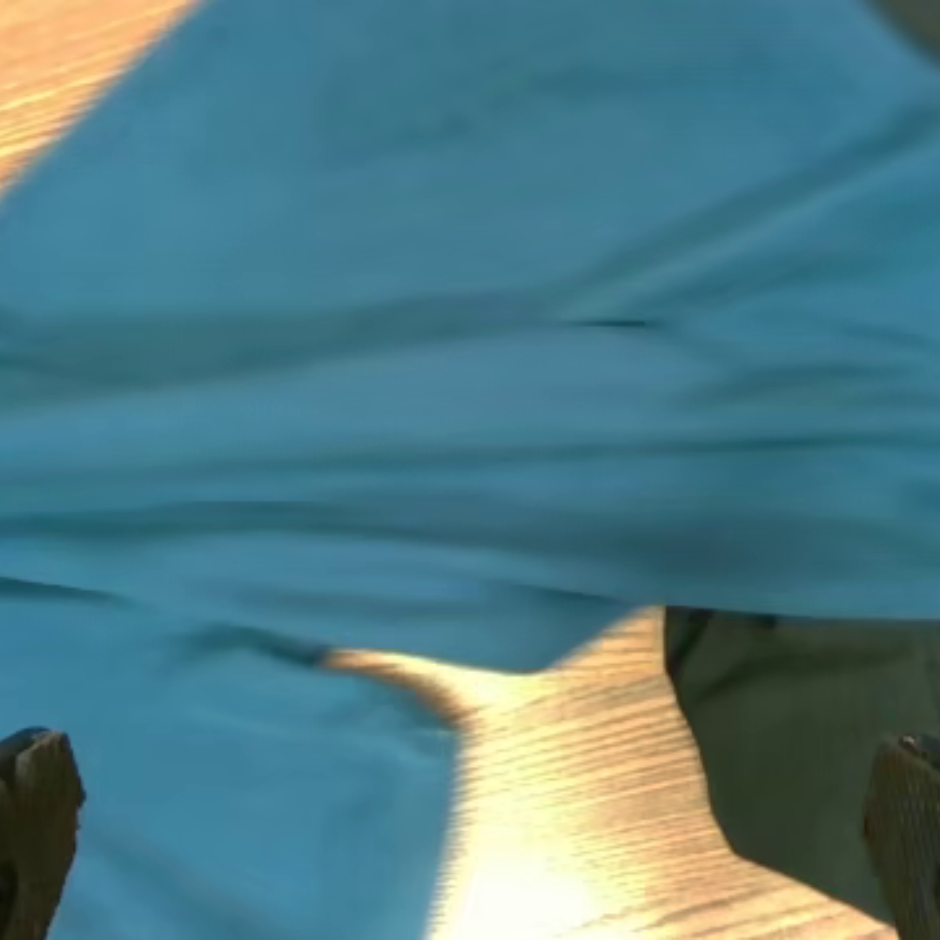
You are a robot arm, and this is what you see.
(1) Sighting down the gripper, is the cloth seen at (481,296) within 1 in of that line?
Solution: Yes
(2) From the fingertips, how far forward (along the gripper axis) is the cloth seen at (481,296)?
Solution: Close to 0.288 m.
